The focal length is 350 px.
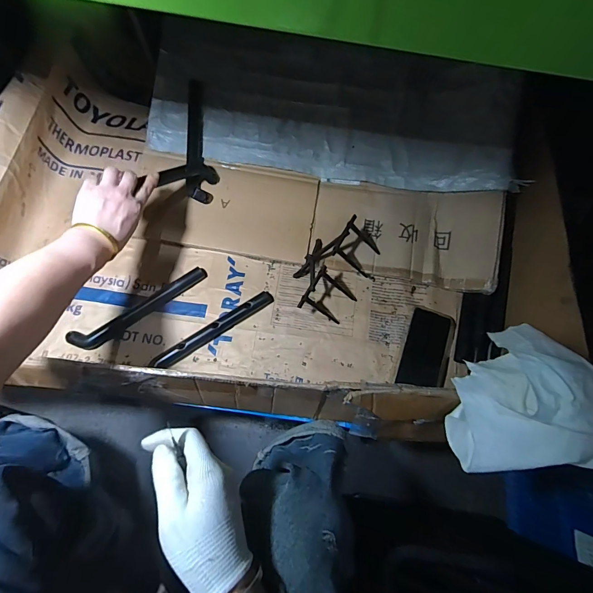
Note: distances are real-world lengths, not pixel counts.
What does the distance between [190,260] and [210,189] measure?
14.6 centimetres

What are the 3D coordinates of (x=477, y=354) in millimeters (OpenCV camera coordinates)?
(311, 100, 608)

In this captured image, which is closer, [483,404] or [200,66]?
[483,404]

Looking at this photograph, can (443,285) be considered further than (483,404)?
Yes

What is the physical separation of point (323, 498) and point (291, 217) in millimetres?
490

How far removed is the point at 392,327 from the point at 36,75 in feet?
2.443

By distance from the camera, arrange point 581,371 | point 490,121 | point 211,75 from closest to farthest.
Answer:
point 581,371
point 490,121
point 211,75

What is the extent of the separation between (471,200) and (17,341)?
68.8cm

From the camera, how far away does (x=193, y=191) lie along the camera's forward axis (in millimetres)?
668

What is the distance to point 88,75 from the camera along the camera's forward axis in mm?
697

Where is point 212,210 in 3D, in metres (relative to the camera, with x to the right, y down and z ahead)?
(-0.160, -0.165, 0.676)

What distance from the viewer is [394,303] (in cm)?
65.9

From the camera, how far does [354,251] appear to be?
2.187 ft

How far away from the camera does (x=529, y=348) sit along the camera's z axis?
471 millimetres

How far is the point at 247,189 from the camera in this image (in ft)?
2.268

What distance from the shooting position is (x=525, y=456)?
0.418 meters

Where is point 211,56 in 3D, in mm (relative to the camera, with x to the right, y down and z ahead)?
(-159, -449, 661)

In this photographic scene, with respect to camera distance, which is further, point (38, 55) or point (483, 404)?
point (38, 55)

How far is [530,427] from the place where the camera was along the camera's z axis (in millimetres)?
416

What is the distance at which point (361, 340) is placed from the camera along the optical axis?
0.630 metres

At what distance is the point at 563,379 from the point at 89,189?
2.114 feet

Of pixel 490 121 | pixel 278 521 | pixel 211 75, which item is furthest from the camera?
pixel 211 75

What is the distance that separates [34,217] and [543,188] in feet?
2.980
